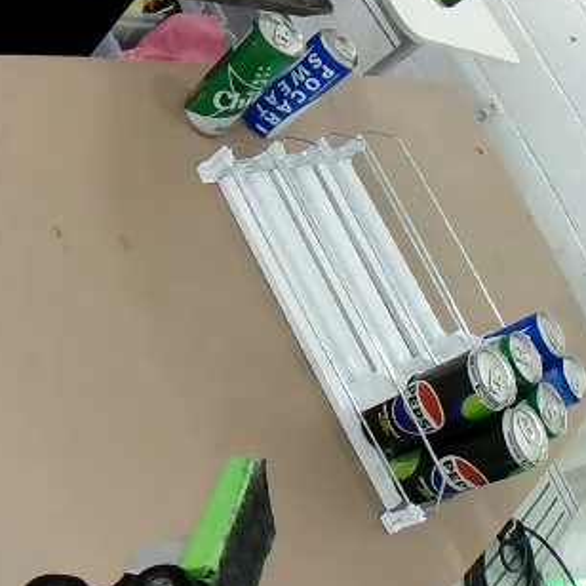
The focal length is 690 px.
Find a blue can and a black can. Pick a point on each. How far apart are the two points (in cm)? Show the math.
Blue can: pixel (328, 59), depth ≈ 67.3 cm
Black can: pixel (472, 387), depth ≈ 52.9 cm
Offset in the image plane ≈ 32.1 cm
Depth offset = 67.3 - 52.9 = 14.4 cm
Distance = √(offset in the image plane² + depth offset²) = √(32.1² + 14.4²) = 35.2 cm
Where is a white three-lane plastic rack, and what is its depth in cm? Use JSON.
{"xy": [362, 316], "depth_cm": 68.8}
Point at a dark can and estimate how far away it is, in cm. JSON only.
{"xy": [476, 455], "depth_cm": 54.3}
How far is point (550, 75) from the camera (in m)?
1.998
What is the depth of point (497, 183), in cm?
111.6
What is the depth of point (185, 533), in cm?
44.7
